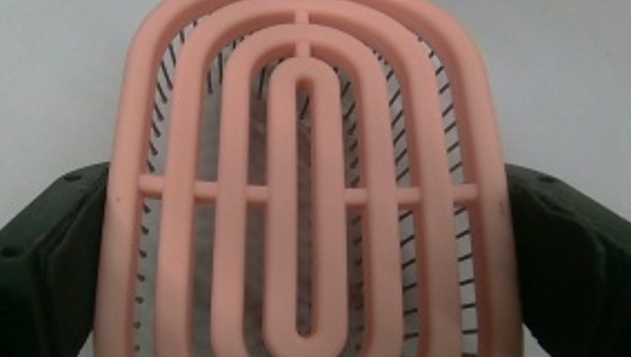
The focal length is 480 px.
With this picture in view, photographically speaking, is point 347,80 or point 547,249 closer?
point 547,249

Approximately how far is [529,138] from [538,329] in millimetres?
72

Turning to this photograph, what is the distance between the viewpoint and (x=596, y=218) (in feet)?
0.248

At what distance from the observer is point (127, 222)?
0.252ft

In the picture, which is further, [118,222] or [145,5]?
[145,5]

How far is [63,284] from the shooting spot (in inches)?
2.53

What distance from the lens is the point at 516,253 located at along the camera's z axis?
0.276 feet

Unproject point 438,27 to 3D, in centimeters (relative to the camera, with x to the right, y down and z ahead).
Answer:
(2.4, -2.9, 9.7)

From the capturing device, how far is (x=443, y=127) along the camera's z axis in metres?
0.089

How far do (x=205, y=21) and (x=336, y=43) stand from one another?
2.6 centimetres

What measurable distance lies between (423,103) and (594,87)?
0.083 m

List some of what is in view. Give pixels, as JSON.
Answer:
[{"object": "brush", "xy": [307, 202]}]

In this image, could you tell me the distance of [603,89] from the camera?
14.7 cm

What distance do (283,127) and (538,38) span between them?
0.100 m

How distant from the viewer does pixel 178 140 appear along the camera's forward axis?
82mm

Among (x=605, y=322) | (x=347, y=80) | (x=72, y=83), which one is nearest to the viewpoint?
(x=605, y=322)

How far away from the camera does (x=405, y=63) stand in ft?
0.306

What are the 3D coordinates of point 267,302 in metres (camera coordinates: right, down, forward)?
(-0.008, 0.020, 0.077)
